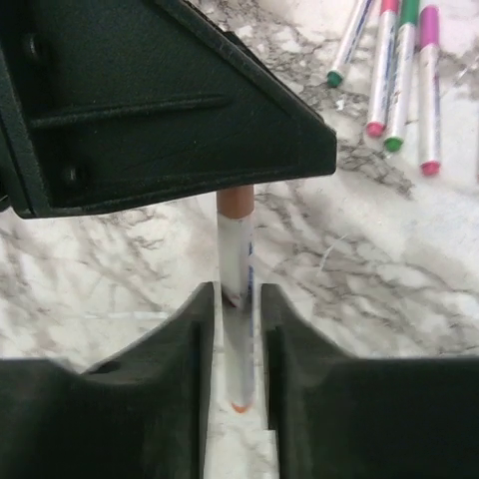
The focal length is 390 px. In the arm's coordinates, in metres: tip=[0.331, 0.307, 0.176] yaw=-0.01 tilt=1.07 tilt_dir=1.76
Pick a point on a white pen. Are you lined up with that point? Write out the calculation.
White pen: pixel (338, 67)
Spot straight below the gripper: (239, 289)
Error right in the image ~ 0.027 m
Error up in the image ~ 0.171 m
Image right, in the arm's axes = (cos(yaw), sin(yaw)) = (cos(-0.01), sin(-0.01)) = (1.000, -0.010)
Image up, in the arm's axes = (-sin(yaw), cos(yaw)) = (0.010, 1.000)
Move = error right * image right + error up * image up = 0.027 * (1.000, -0.010) + 0.171 * (0.010, 1.000) = (0.029, 0.171) m
Target = tip + move = (0.331, 0.307) + (0.029, 0.171) = (0.360, 0.478) m
Length of the move = sqrt(0.029**2 + 0.171**2) = 0.173 m
Lined up (within 0.02 m)? 0.173 >= 0.02, so no
